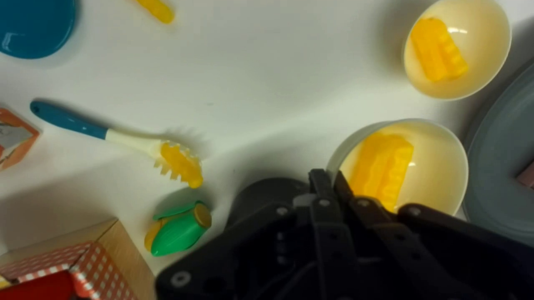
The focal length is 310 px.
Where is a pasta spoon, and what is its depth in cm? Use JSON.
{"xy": [69, 118], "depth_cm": 28.2}
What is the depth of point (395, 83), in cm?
28.6
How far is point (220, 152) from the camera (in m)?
0.31
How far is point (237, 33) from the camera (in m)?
0.27
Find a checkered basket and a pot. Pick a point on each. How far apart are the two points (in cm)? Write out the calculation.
Checkered basket: pixel (104, 271), depth ≈ 27.2 cm
Pot: pixel (267, 192), depth ≈ 28.1 cm
Offset in the image plane ≈ 15.9 cm
Depth offset = 28.1 − 27.2 = 0.9 cm
Straight-line distance = √(offset in the image plane² + depth offset²) = √(15.9² + 0.9²) = 15.9 cm
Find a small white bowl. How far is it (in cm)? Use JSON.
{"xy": [438, 183], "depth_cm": 18.1}
